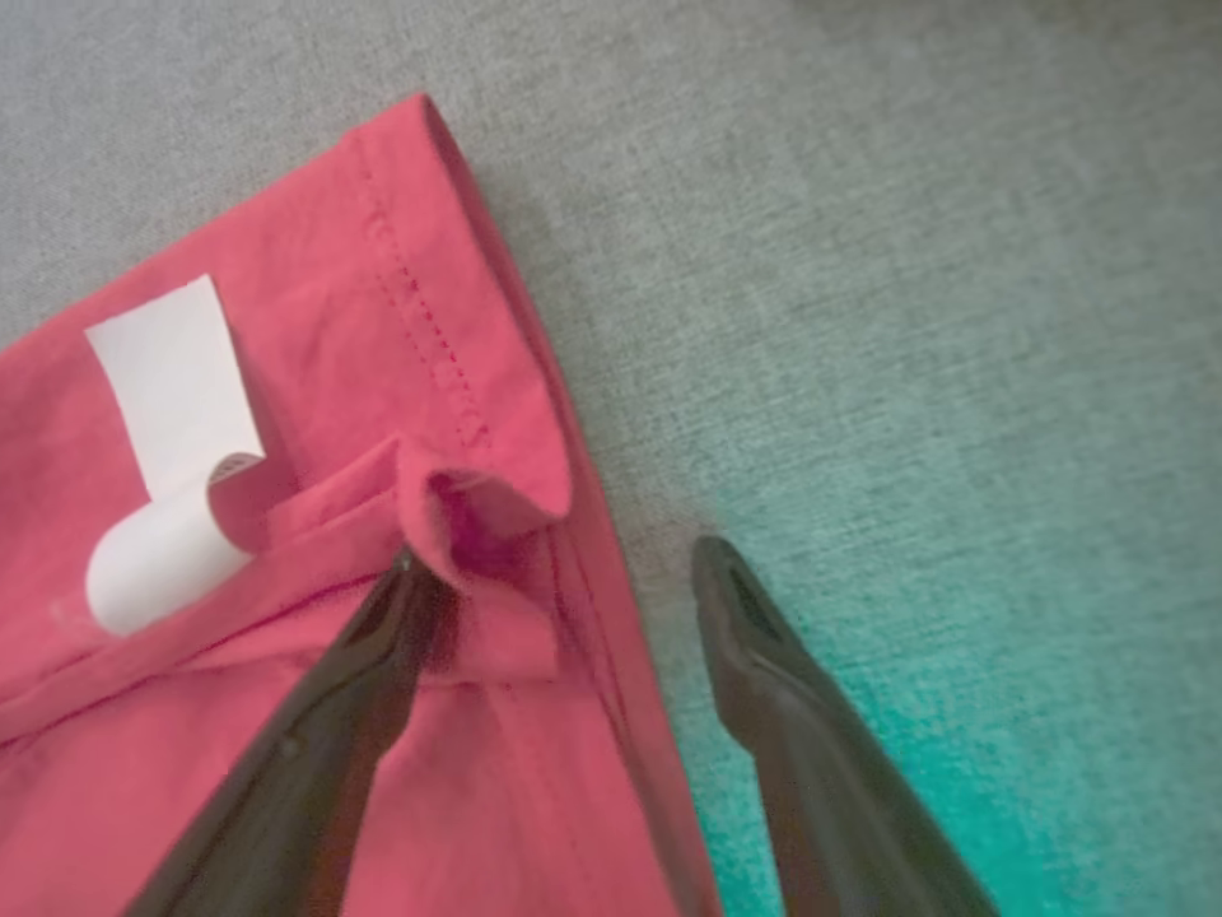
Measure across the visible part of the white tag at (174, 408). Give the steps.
Physical size ~ 5.8 cm
Edges: (173, 610), (175, 291)
Size in the image = sqrt((175 - 173)**2 + (610 - 291)**2) = 319 px
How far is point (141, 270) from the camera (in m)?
0.115
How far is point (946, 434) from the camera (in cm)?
8.9
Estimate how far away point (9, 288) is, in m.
0.151
